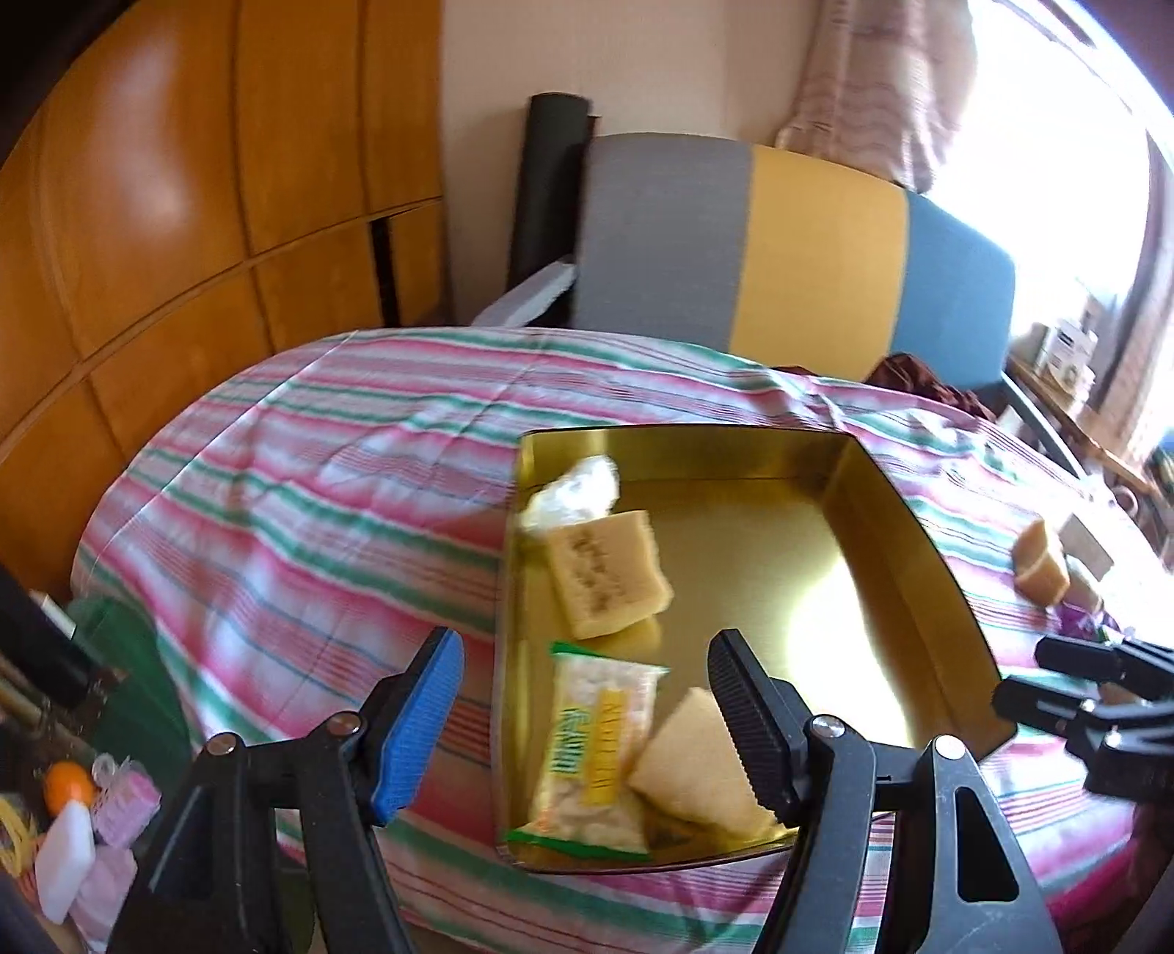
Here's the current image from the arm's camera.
Suppose the right side of the image were blacked out. Would the part of the gold tin tray @ [784, 538] be hidden?
=> Yes.
Suppose I mirror this picture across its vertical axis. Would the gold tin tray @ [784, 538] then appear on the right or left?
=> Left.
